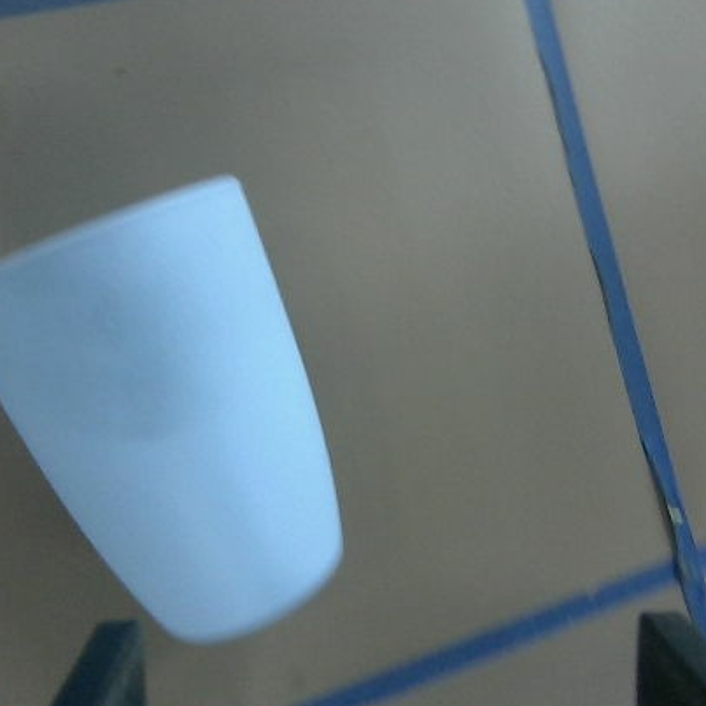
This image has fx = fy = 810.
| the cup at pixel column 132, row 344 left or right of hand | Left |
| the cup at pixel column 132, row 344 offset from the fingertips along pointing direction | 3.6 cm |
| vertical fingertip jog to the cup at pixel column 132, row 344 in wrist frame | 5.4 cm up |
